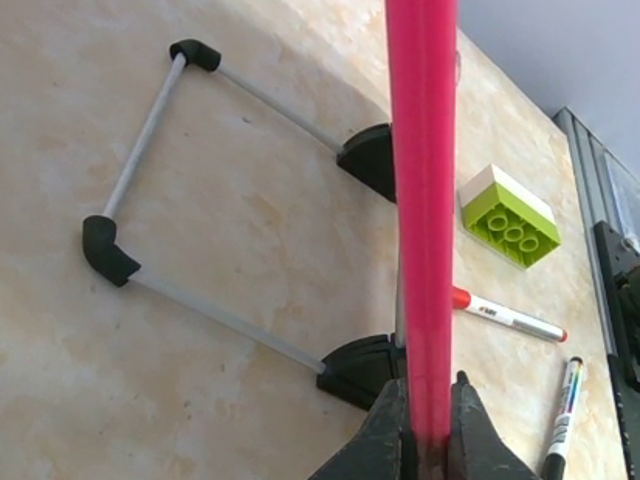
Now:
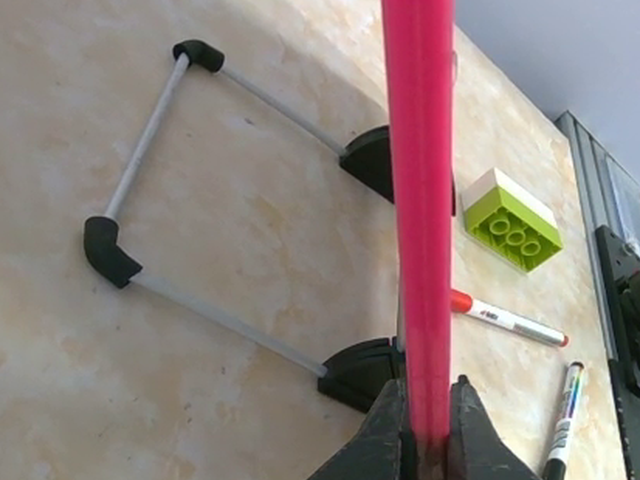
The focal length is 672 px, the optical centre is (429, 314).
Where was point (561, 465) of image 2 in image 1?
[561, 460]
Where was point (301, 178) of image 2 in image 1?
[299, 177]
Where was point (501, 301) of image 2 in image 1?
[499, 297]
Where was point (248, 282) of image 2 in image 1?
[247, 280]
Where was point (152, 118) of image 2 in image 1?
[149, 118]
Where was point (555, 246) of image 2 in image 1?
[553, 242]
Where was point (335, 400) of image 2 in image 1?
[334, 396]
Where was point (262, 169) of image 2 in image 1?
[260, 168]
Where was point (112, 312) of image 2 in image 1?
[111, 310]
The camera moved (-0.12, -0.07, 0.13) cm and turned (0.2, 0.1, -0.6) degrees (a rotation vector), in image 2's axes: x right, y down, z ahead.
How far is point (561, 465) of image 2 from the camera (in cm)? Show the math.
Match in image 1: (561, 460)
Lens distortion: small
Without the rotation = (561, 460) rotated by (-0.2, -0.1, 0.6) degrees = (558, 464)
Shift in x = 558 - 561 = -3 px, too small to triangulate
Estimated depth ≈ 35.7 cm
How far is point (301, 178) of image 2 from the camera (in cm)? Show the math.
Match in image 1: (299, 177)
Lens distortion: small
Without the rotation = (299, 177) rotated by (-0.2, -0.1, 0.6) degrees = (299, 178)
Shift in x = 299 - 301 = -2 px, too small to triangulate
Estimated depth ≈ 34.0 cm
